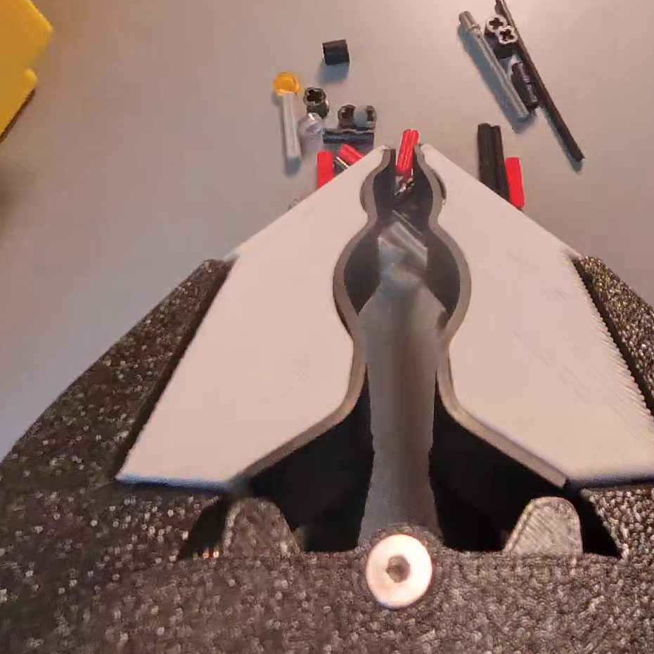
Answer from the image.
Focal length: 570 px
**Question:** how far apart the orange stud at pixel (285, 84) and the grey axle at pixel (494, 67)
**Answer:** The distance of the orange stud at pixel (285, 84) from the grey axle at pixel (494, 67) is about 2.7 inches.

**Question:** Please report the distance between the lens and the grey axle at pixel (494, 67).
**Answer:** The grey axle at pixel (494, 67) lies at roughly 6.4 inches from the camera.

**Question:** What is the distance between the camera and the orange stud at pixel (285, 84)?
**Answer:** The picture puts the orange stud at pixel (285, 84) at a depth of 6.9 inches.

